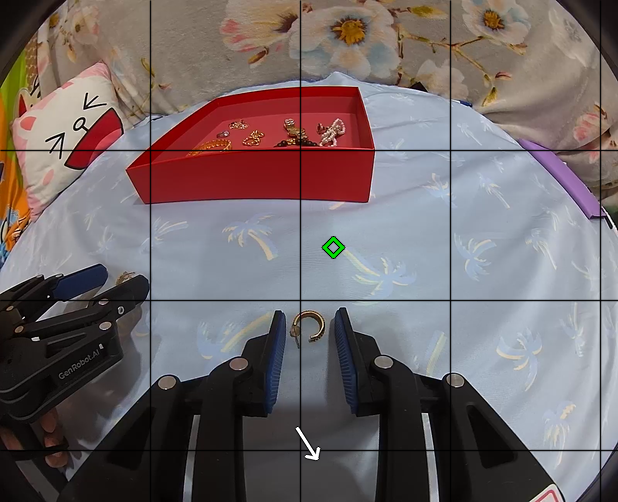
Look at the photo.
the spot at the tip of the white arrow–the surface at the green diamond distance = 13 cm
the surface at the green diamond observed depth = 16 cm
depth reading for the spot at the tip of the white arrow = 8 cm
